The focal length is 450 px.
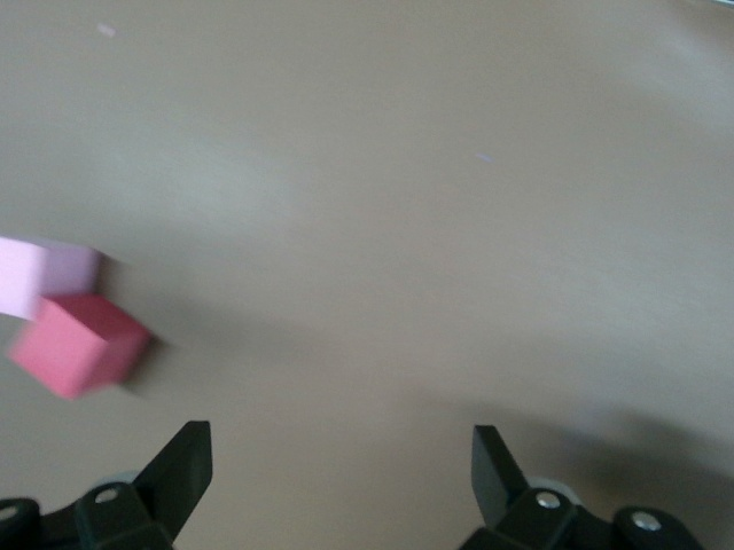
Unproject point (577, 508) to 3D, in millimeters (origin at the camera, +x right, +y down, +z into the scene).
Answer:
(51, 57, 109)

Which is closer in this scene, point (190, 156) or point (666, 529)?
point (666, 529)

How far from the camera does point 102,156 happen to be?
0.405 meters

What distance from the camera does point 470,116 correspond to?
380mm

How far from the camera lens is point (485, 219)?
381mm

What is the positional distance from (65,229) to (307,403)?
27.7 cm

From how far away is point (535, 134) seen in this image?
0.376 metres

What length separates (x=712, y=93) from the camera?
0.365 meters

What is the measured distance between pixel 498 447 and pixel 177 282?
34.8 centimetres

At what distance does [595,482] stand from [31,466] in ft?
1.698

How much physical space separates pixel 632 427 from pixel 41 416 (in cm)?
53.6

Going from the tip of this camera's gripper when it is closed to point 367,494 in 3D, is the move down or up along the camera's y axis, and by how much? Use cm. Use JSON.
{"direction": "down", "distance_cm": 12.9}

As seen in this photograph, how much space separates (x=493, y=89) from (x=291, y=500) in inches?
15.88

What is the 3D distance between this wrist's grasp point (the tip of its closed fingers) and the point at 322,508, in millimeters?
277

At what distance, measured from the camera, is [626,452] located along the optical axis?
377mm

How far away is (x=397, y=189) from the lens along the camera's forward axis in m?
0.386

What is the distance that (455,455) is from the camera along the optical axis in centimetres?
38.8

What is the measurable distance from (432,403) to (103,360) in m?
0.279

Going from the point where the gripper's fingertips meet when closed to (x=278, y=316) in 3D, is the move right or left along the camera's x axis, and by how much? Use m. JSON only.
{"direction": "left", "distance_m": 0.072}

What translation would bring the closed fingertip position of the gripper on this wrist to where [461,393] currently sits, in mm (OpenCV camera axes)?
(89, 37, 222)

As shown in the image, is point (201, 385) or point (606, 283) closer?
point (606, 283)

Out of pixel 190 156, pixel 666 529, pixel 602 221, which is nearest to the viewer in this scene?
pixel 666 529

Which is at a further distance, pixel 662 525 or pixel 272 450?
pixel 272 450

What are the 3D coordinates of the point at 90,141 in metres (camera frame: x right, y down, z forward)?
(-0.258, -0.128, 0.406)

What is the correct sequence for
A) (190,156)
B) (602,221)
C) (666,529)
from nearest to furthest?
(666,529), (602,221), (190,156)

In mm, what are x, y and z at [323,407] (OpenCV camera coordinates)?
(-42, 114, 396)

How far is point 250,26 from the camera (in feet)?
1.285
